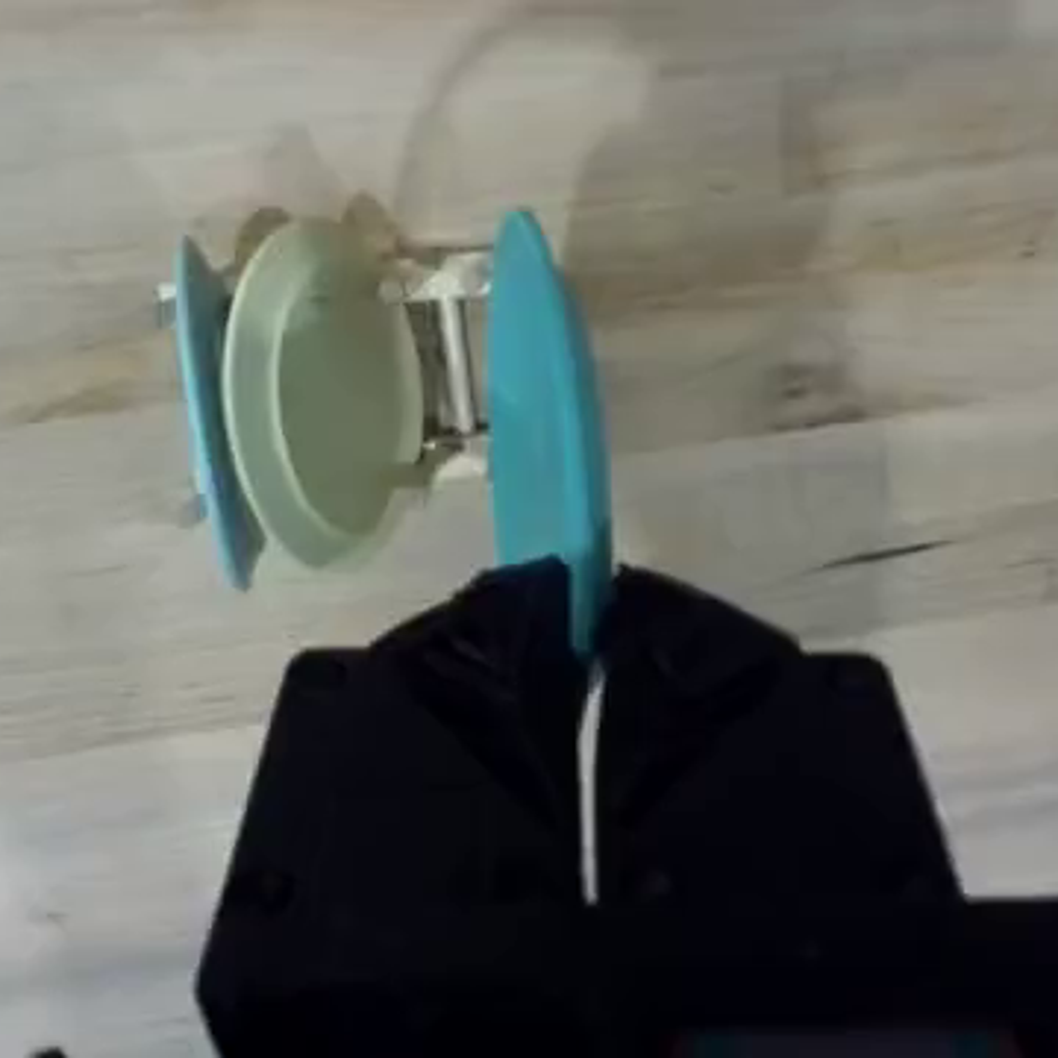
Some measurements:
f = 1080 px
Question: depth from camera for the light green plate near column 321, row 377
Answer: From the viewpoint of this photo, the light green plate near column 321, row 377 is 32.7 centimetres away.

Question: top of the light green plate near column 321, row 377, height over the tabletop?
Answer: The top of the light green plate near column 321, row 377 is 11.3 centimetres above the tabletop.

